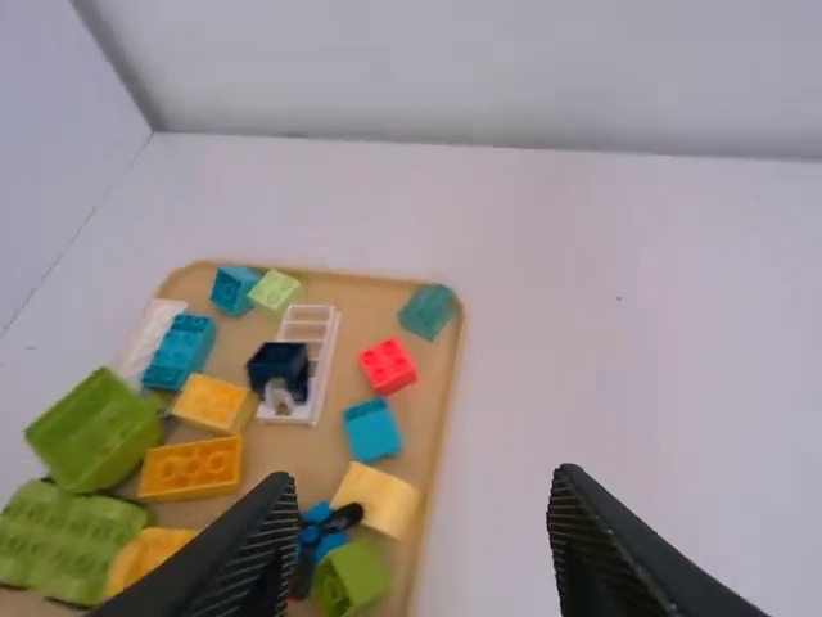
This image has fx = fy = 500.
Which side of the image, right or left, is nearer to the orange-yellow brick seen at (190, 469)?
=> left
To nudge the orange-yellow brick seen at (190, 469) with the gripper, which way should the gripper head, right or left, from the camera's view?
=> left
